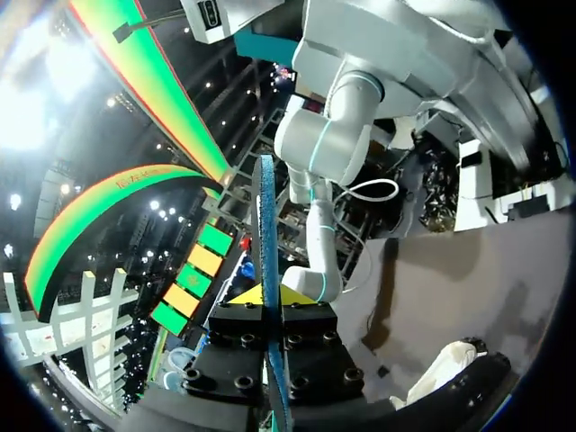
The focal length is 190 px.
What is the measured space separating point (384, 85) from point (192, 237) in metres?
7.913

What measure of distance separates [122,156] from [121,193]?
918mm

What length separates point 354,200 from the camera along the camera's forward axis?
2.443m

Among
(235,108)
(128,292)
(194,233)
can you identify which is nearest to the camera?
(128,292)

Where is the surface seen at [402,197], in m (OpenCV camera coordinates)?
(1.574, -0.230, 2.106)

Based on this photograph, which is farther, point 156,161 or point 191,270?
point 191,270

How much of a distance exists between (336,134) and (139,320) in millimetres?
8669

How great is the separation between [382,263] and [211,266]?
23.050 ft

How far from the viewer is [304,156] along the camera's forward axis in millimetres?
343

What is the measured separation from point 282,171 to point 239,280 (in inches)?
202.11

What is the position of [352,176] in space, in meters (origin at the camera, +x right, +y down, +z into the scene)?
(0.140, -0.076, 0.353)

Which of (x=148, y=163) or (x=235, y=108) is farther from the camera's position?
(x=235, y=108)

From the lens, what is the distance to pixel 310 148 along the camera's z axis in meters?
0.331

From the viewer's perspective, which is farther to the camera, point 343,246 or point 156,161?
point 156,161

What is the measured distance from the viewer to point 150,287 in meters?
5.641

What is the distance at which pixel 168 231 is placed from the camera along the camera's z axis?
234.11 inches

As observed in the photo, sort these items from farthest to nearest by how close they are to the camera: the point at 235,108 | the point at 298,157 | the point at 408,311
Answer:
the point at 235,108, the point at 408,311, the point at 298,157

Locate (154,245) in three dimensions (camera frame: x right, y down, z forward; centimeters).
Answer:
(-434.6, 102.7, 543.7)

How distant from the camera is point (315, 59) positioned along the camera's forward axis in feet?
1.190

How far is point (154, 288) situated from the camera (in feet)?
19.215

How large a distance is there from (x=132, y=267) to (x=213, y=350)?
6844 millimetres

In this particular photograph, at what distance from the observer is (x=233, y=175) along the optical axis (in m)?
2.448

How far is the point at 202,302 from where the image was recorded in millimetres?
6324
